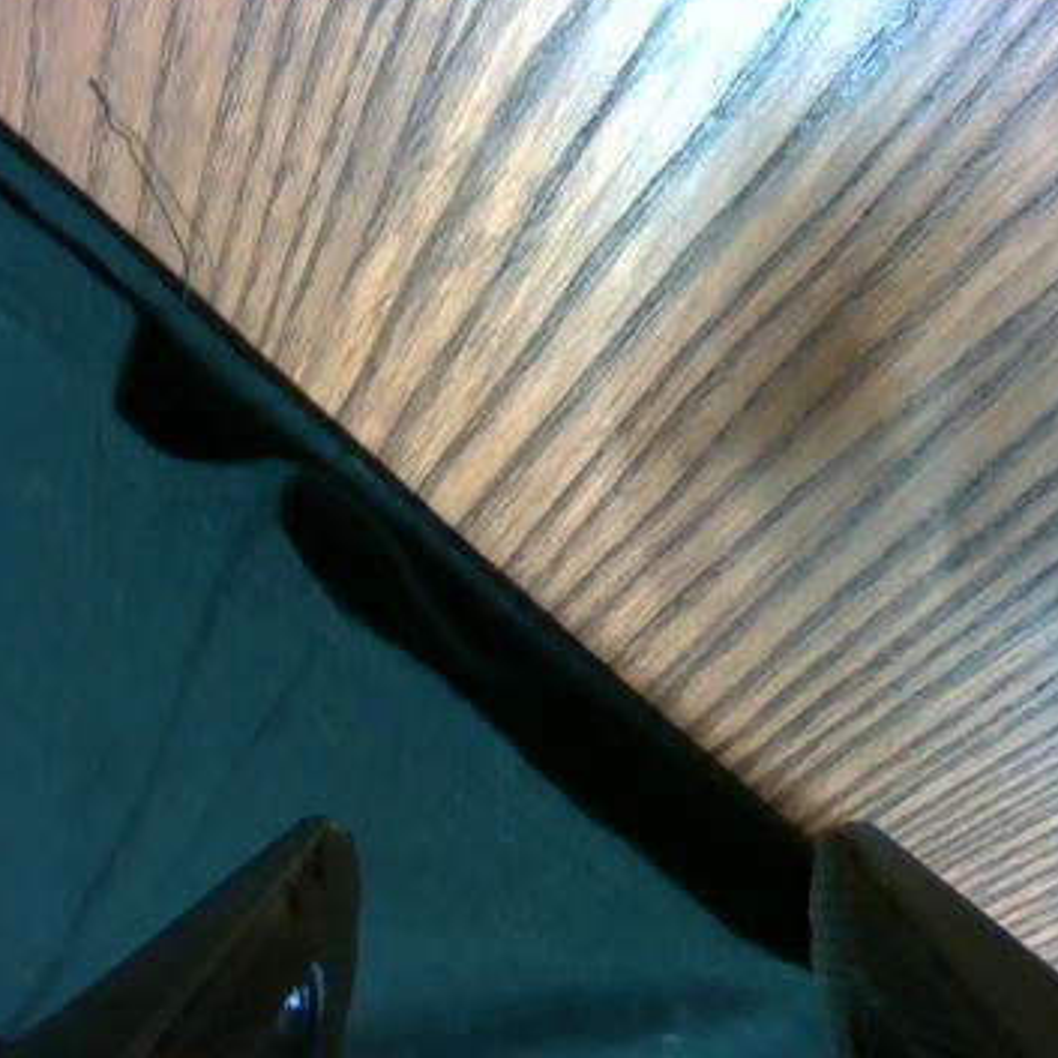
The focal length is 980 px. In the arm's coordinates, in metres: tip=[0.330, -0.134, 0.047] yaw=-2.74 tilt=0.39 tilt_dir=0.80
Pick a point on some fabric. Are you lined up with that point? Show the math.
Fabric: pixel (13, 681)
Spot straight below the gripper: (722, 562)
Error right in the image ≈ -0.168 m
Error up in the image ≈ -0.080 m
Image right, in the arm's axes = (cos(yaw), sin(yaw)) = (cos(-2.74), sin(-2.74)) = (-0.920, -0.391)
Image up, in the arm's axes = (-sin(yaw), cos(yaw)) = (0.391, -0.920)
Move = error right × image right + error up × image up = -0.168 × (-0.920, -0.391) + (-0.080) × (0.391, -0.920) = (0.123, 0.139) m
Target = tip + move = (0.330, -0.134) + (0.123, 0.139) = (0.453, 0.005) m
Distance to move = √(0.123² + 0.139²) = 0.186 m
Lined up (within 0.02 m)? 0.186 ≥ 0.02, so no
